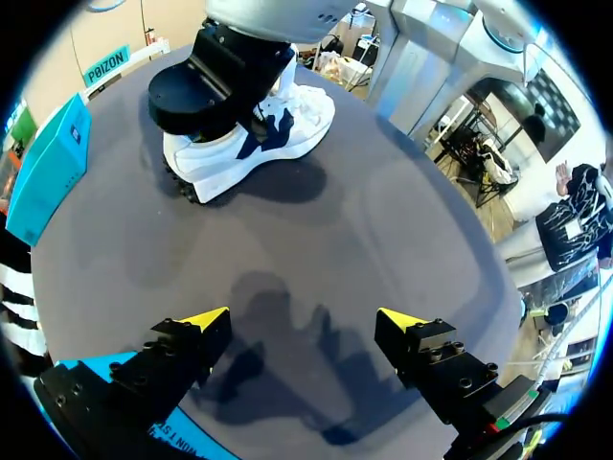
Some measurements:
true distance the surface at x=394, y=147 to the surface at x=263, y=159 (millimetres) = 267
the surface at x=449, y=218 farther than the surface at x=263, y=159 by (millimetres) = 47
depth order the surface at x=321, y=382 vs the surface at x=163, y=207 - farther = surface at x=163, y=207
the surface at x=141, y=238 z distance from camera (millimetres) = 220
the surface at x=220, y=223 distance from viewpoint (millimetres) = 249
